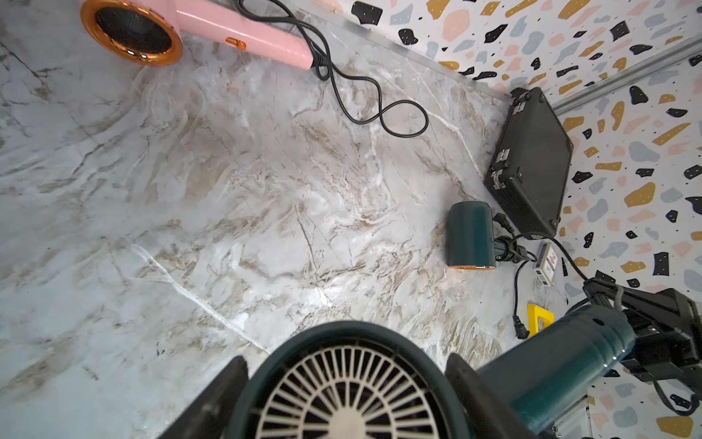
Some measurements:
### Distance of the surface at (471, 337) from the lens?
~19.1 inches

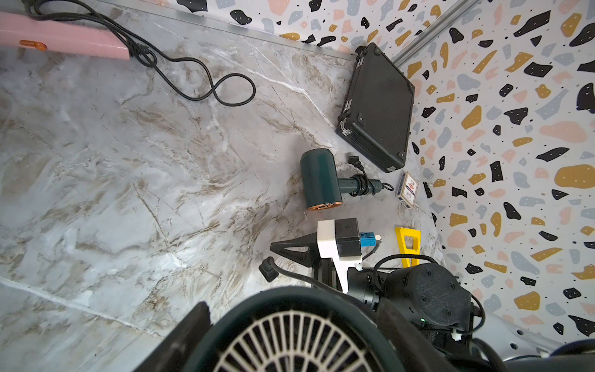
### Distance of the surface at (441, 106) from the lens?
~26.6 inches

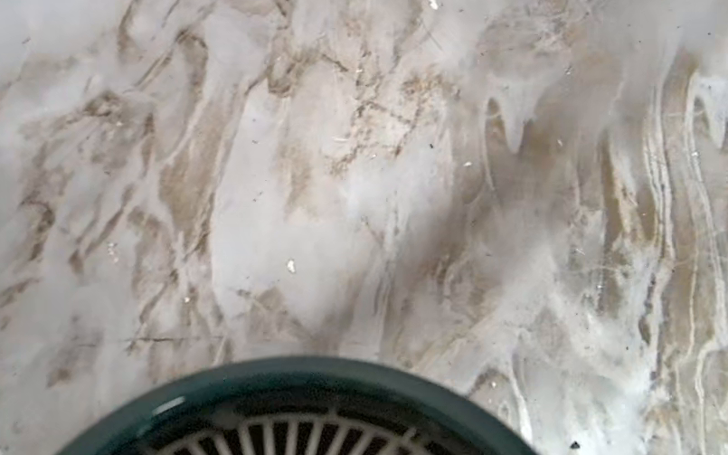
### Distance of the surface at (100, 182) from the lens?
~7.4 inches

